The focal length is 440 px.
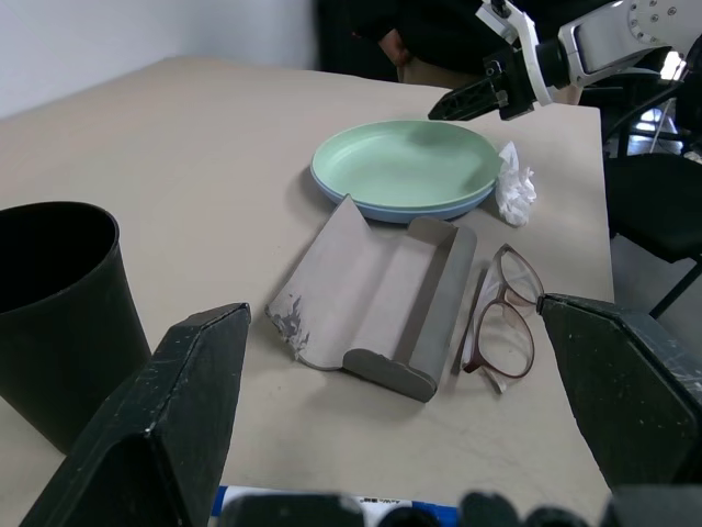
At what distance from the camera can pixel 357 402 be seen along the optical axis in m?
0.242

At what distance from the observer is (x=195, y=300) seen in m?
0.310

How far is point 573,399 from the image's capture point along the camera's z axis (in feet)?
0.292

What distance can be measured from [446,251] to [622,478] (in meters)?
0.267

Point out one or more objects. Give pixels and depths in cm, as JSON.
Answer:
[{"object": "light blue plate", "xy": [373, 210], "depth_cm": 37.5}]

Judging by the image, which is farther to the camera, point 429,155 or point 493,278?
point 429,155

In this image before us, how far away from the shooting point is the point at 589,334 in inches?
3.26

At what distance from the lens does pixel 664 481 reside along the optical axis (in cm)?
6.3

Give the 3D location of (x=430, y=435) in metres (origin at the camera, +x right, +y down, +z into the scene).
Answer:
(0.041, 0.089, 0.226)

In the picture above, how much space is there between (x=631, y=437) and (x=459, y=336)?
211 millimetres

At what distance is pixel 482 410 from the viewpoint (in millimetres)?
236

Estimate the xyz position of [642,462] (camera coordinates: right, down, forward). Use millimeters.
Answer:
(46, 32, 68)

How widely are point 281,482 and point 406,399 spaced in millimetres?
80

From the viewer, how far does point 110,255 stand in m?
0.170

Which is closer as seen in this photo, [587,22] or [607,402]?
[607,402]

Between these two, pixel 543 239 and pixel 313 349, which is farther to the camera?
pixel 543 239

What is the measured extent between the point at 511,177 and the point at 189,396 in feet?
1.306

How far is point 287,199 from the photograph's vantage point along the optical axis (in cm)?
42.0
